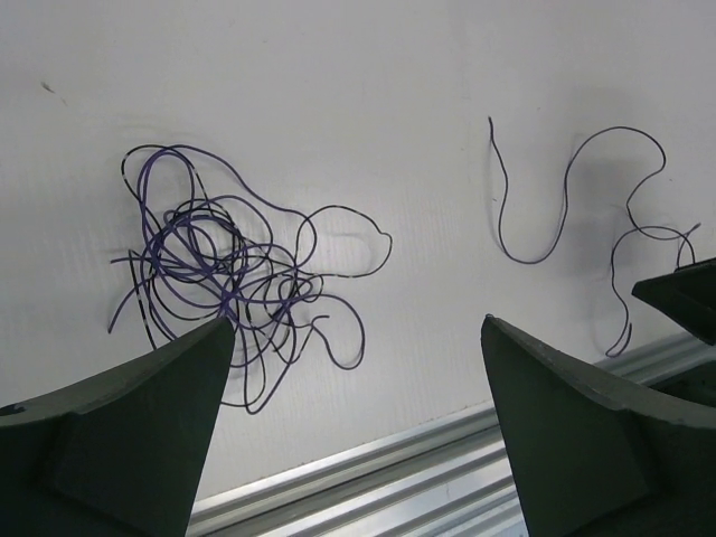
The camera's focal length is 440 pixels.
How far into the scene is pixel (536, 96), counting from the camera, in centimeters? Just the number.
39.8

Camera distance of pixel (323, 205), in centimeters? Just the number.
32.4

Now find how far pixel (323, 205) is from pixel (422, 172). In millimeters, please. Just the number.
91

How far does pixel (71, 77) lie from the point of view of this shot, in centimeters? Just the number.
25.9

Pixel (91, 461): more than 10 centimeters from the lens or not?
Nope

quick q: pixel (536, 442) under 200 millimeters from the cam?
Yep

